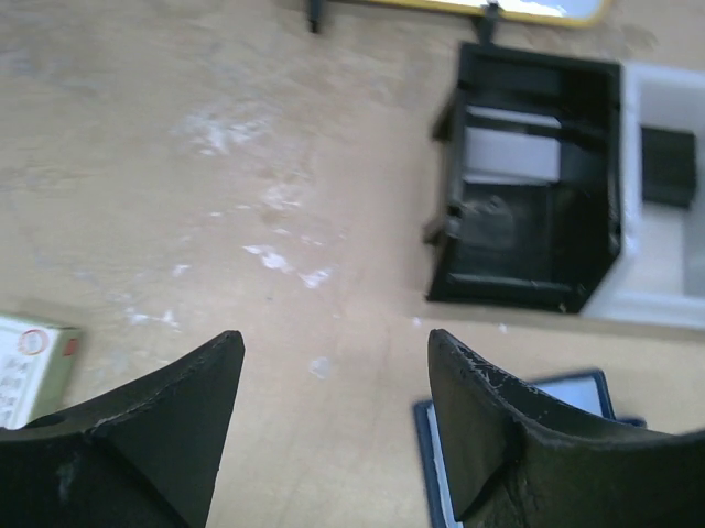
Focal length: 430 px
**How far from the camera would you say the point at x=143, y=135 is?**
34.9 cm

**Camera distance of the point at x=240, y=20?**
36.8 cm

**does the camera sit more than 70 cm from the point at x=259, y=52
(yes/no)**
no

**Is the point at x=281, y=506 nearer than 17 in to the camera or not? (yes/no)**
yes

